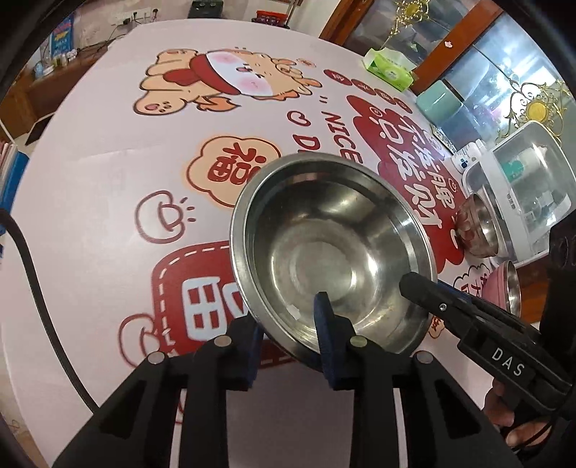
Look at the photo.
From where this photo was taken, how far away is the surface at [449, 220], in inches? 11.3
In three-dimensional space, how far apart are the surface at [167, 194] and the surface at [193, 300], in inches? 3.3
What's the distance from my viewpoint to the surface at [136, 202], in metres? 0.141
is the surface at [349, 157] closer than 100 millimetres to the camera no
